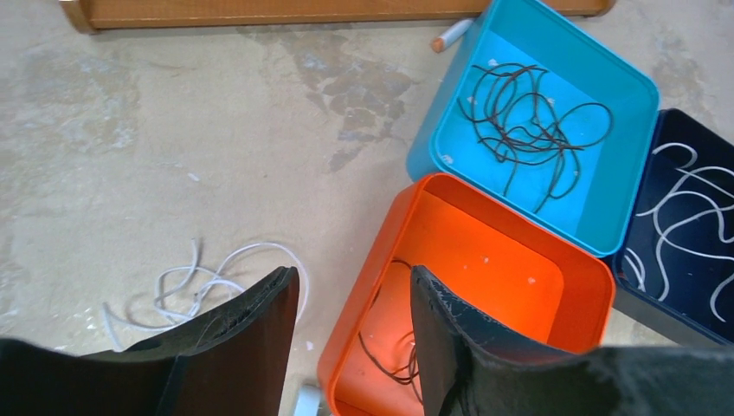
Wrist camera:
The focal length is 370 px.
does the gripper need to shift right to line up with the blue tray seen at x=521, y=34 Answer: yes
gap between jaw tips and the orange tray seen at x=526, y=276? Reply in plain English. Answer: Close to 9.7 inches.
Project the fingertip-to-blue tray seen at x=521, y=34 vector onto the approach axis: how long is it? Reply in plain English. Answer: Approx. 11.4 inches.
